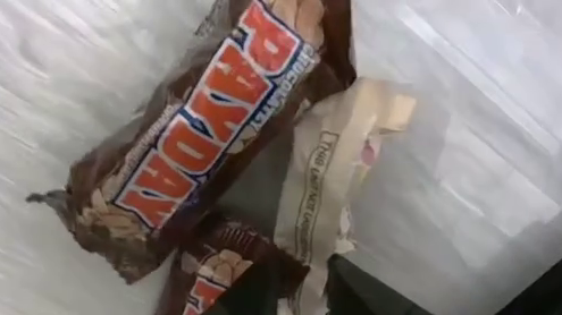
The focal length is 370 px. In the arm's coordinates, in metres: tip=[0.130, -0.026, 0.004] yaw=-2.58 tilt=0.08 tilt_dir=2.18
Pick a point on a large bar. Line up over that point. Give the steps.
Large bar: at (202, 136)
Going straight down, the gripper lands at: (303, 268)
Offset right in the picture ≈ -0.025 m
Offset up in the picture ≈ 0.042 m
Picture right, in the arm's axes = (cos(yaw), sin(yaw)) = (cos(-2.58), sin(-2.58)) = (-0.846, -0.533)
Picture up, in the arm's axes = (-sin(yaw), cos(yaw)) = (0.533, -0.846)
Move = offset right × picture right + offset up × picture up = -0.025 × (-0.846, -0.533) + 0.042 × (0.533, -0.846) = (0.044, -0.022) m
New position = tip + move = (0.130, -0.026) + (0.044, -0.022) = (0.174, -0.048) m
Length of the move = √(0.044² + (-0.022)²) = 0.049 m
Already lined up (within 0.02 m)? 0.049 ≥ 0.02, so no
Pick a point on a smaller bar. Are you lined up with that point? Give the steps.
Smaller bar: at (207, 284)
Going straight down, the gripper lands at: (303, 268)
Offset right in the picture ≈ -0.027 m
Offset up in the picture ≈ 0.000 m
Picture right, in the arm's axes = (cos(yaw), sin(yaw)) = (cos(-2.58), sin(-2.58)) = (-0.846, -0.533)
Picture up, in the arm's axes = (-sin(yaw), cos(yaw)) = (0.533, -0.846)
Move = offset right × picture right + offset up × picture up = -0.027 × (-0.846, -0.533) + 0.000 × (0.533, -0.846) = (0.023, 0.014) m
New position = tip + move = (0.130, -0.026) + (0.023, 0.014) = (0.153, -0.012) m
Length of the move = √(0.023² + 0.014²) = 0.027 m
Lined up (within 0.02 m)? 0.027 ≥ 0.02, so no
